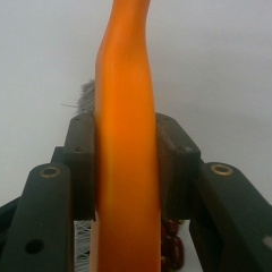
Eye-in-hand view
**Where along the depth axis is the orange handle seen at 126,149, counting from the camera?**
0.087 m.

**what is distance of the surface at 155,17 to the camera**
0.192 m.

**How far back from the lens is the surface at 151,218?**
0.083 m.

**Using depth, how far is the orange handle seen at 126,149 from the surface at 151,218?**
0.025 m.

